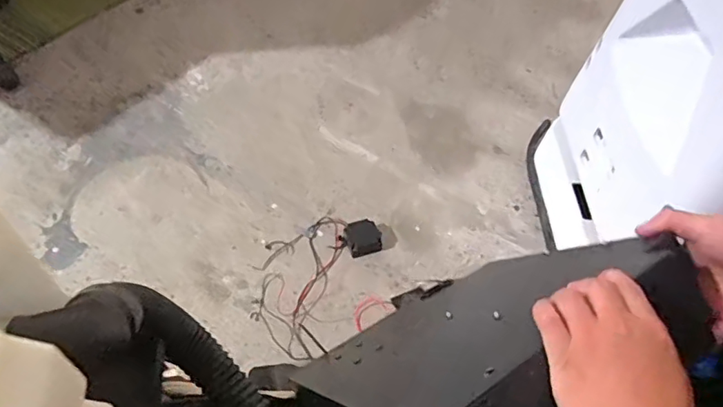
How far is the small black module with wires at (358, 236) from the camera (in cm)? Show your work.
Edges: (343, 243), (382, 232)
Real span: about 7.2 cm
Span in pixels = sqrt((382 - 343)^2 + (243 - 232)^2) = 41 px
Focal length: about 540 px
Depth = focal length * real span / span in pixels = 540 * 7.2 / 41 = 94.8 cm
